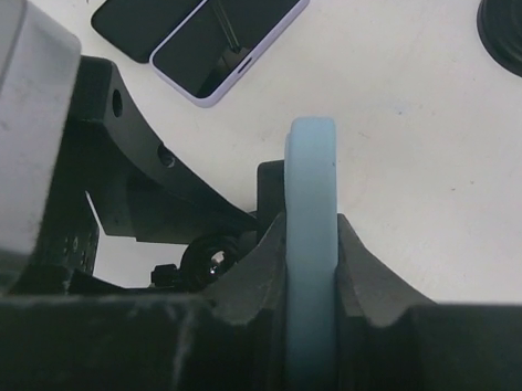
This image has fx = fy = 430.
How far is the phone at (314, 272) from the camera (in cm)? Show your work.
True span ≈ 1.1 cm
Opposite edges: (286, 272), (334, 272)
Span in pixels = 334 - 286 = 48 px
Distance from the camera = focal length · true span / span in pixels = 430 · 1.1 / 48 = 9.9 cm
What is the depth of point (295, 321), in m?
0.10
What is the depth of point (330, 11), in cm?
39.7
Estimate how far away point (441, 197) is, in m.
0.34
